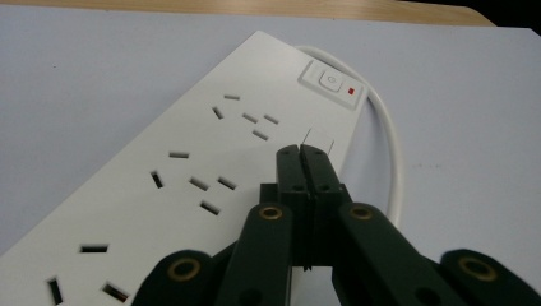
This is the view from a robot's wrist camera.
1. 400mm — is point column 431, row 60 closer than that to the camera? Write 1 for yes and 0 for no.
1
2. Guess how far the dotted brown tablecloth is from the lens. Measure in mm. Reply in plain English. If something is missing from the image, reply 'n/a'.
n/a
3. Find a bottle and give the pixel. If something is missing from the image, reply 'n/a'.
n/a
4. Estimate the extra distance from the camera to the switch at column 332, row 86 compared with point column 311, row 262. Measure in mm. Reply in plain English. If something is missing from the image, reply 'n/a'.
Around 88mm, I think.
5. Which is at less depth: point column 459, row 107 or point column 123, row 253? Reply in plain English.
Point column 123, row 253 is in front.
